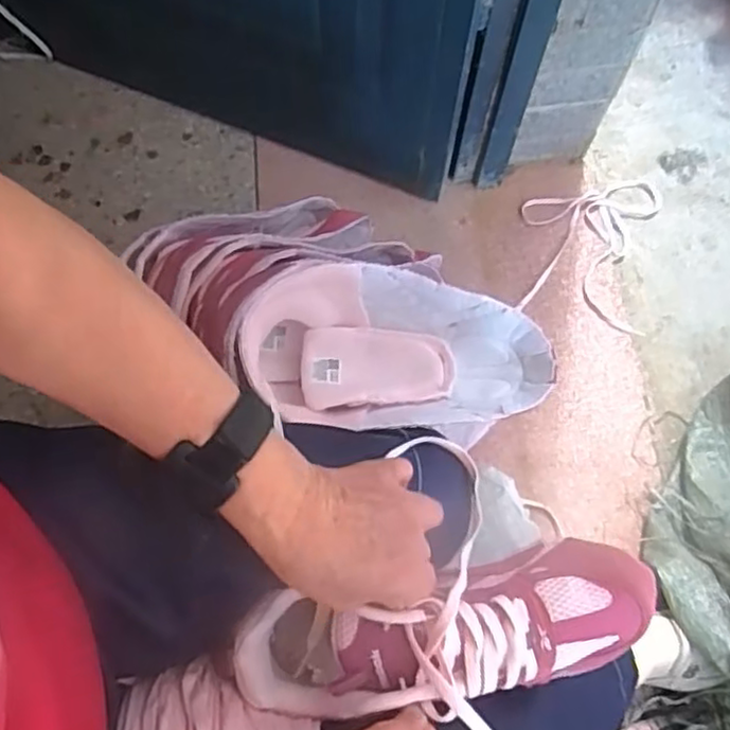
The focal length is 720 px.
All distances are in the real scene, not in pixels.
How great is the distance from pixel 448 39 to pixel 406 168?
21.7 cm

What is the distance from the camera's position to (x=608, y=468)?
932 millimetres

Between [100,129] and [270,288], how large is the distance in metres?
0.682

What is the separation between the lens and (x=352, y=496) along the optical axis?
1.251ft

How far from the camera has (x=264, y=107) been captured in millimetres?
988

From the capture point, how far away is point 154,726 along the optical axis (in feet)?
1.405

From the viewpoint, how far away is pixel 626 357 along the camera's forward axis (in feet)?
3.226

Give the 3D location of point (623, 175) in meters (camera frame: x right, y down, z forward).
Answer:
(0.416, -0.305, 1.137)

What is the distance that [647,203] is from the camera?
1121 millimetres

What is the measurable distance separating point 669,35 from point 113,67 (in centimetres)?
98.5

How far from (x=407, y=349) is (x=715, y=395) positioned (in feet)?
1.777

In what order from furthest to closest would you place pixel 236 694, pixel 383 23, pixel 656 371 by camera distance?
pixel 656 371, pixel 383 23, pixel 236 694

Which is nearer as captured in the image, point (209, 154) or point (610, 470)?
point (610, 470)

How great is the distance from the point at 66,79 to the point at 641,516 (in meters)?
1.056

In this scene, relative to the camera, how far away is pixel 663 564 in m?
0.810

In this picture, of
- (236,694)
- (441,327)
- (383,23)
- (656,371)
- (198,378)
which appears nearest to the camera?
(198,378)

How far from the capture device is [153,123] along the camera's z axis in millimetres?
1065

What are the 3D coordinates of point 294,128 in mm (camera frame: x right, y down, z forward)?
(-100, -334, 1000)

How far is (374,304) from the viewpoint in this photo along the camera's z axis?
23.91 inches

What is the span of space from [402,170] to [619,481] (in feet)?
1.636

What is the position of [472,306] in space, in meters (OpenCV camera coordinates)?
(0.089, -0.048, 0.592)

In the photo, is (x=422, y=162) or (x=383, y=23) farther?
(x=422, y=162)

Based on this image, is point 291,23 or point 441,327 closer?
point 441,327
